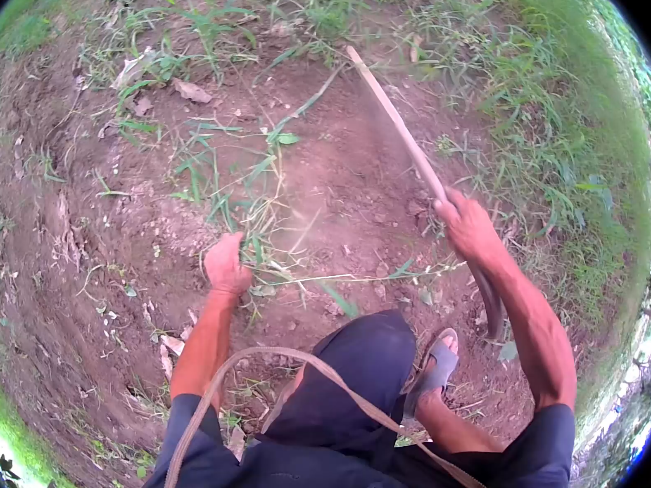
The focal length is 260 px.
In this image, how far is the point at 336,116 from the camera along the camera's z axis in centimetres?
48.8

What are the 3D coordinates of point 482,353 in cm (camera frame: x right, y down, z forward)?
(53.7, 36.5, 68.3)

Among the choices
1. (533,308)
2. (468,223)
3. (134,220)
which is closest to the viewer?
(533,308)

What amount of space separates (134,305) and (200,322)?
1.103 ft

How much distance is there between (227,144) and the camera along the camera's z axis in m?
0.486

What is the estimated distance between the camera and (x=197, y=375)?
297mm

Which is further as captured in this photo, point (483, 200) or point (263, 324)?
point (483, 200)

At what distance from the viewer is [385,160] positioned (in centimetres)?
52.1

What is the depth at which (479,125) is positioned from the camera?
550mm

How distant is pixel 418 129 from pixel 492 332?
44.4 centimetres

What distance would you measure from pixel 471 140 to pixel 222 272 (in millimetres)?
669

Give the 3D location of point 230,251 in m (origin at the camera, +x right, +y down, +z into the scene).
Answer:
(-0.170, 0.013, 0.435)

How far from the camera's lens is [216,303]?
0.425 meters

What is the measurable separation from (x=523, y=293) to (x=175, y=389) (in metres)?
0.472

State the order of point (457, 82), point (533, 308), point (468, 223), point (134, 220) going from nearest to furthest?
1. point (533, 308)
2. point (468, 223)
3. point (134, 220)
4. point (457, 82)

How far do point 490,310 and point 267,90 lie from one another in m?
0.592

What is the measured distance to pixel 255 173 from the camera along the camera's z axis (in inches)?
14.82

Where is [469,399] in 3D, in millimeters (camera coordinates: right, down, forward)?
(507, 532, 654)

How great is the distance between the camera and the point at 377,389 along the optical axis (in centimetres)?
32.3

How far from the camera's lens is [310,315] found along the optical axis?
506mm

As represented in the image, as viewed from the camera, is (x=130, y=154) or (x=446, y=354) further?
(x=446, y=354)

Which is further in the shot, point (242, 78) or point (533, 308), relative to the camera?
point (242, 78)

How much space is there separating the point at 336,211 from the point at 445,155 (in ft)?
1.004
